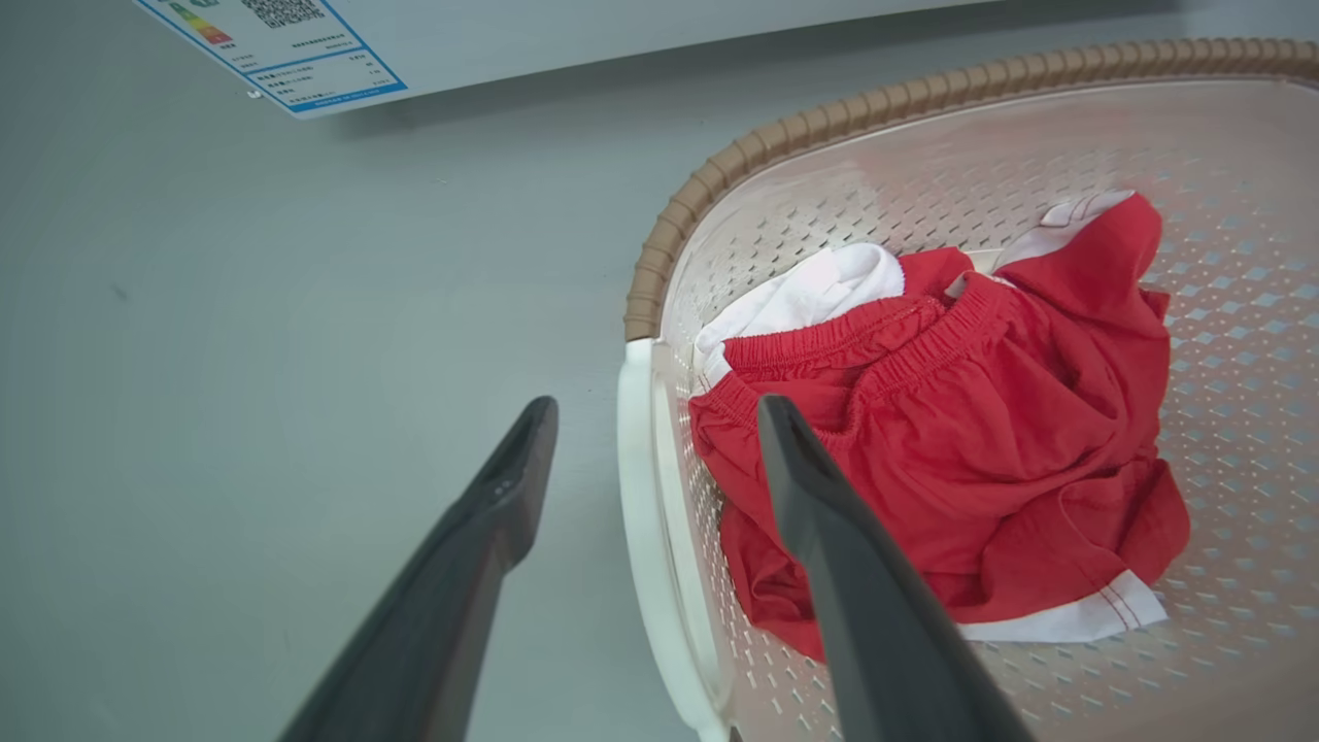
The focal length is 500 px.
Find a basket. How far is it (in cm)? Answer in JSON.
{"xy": [922, 166], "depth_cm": 18.9}
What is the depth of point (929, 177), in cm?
19.9
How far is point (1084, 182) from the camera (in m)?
0.210
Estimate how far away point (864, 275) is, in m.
0.250
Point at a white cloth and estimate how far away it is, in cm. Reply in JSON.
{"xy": [849, 276], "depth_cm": 24.9}
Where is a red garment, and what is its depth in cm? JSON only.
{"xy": [977, 400], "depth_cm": 22.2}
